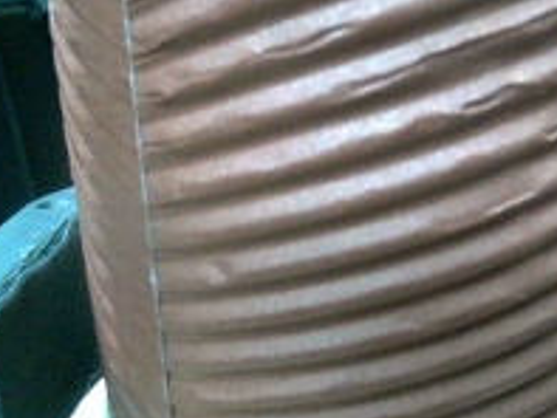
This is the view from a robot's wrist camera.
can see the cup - Yes.
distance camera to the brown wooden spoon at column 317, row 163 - No brown wooden spoon visible.
